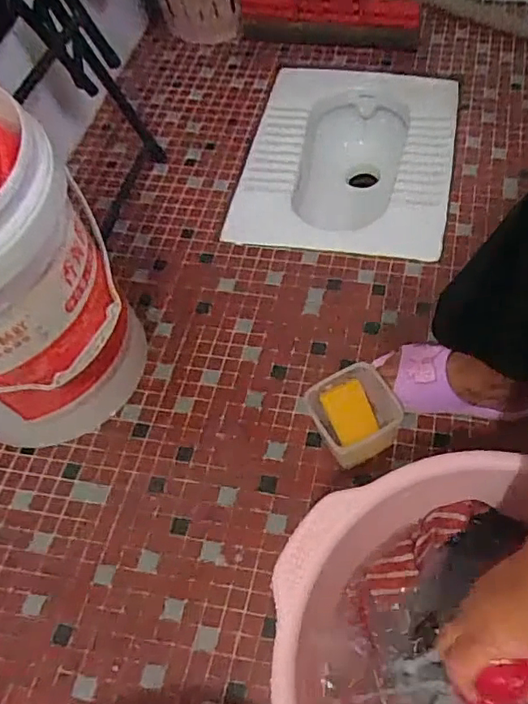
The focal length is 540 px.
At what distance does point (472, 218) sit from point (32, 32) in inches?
28.20

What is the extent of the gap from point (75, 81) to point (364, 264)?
54.0cm

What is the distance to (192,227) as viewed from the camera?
0.988 meters

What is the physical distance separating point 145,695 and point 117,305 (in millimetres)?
463

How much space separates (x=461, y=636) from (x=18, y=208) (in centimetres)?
52.8

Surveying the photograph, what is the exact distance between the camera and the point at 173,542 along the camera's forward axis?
69.2 cm

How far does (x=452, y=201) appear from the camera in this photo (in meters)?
0.931

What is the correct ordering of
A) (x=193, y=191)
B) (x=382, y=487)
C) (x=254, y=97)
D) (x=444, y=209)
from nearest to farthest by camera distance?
(x=382, y=487)
(x=444, y=209)
(x=193, y=191)
(x=254, y=97)

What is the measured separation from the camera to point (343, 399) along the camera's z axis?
685 millimetres

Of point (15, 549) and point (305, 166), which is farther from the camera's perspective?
point (305, 166)

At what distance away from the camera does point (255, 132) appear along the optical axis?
1111 millimetres

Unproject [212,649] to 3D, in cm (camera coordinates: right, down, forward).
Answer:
(-5.7, 35.3, 61.5)

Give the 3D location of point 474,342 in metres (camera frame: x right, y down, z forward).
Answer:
(0.225, -0.009, 0.542)

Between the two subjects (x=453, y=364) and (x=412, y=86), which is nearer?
(x=453, y=364)

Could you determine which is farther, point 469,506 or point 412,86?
point 412,86

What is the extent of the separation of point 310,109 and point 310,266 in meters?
0.426

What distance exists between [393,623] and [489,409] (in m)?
0.320

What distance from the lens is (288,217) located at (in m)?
0.950

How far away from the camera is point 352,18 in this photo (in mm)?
1132

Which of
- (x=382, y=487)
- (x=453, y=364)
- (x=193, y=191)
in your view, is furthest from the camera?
(x=193, y=191)

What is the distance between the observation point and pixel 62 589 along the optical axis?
68.9cm

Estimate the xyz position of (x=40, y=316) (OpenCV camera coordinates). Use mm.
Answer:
(-233, -32, 639)

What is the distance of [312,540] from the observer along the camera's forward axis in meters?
0.465
